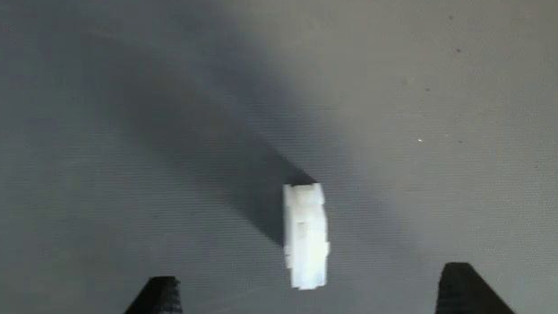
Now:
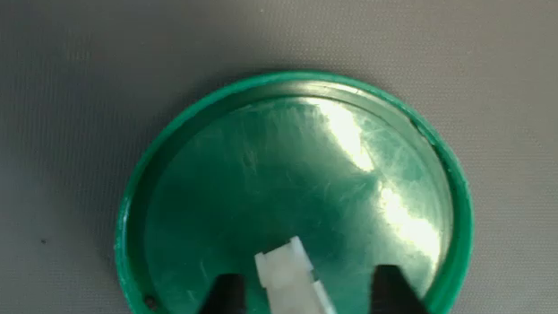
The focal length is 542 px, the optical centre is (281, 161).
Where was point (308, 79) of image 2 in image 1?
out of view
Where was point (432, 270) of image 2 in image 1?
out of view
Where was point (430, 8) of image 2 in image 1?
out of view
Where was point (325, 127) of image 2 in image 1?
out of view
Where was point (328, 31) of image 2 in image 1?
out of view
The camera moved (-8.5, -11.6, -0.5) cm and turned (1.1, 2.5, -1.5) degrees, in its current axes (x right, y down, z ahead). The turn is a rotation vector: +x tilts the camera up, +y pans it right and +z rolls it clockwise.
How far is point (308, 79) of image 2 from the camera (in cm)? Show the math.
In image 1: out of view, so can't triangulate
Estimated depth ≈ 12.1 cm
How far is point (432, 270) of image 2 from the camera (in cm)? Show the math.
In image 1: out of view, so can't triangulate
Estimated depth ≈ 14.1 cm
